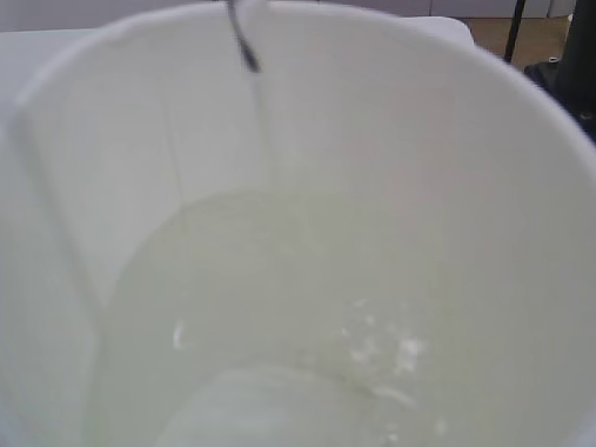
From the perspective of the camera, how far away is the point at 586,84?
0.38 meters

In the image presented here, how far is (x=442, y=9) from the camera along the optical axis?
1758 millimetres

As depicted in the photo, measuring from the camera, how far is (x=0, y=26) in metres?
0.75

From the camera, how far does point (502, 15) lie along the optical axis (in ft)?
5.81
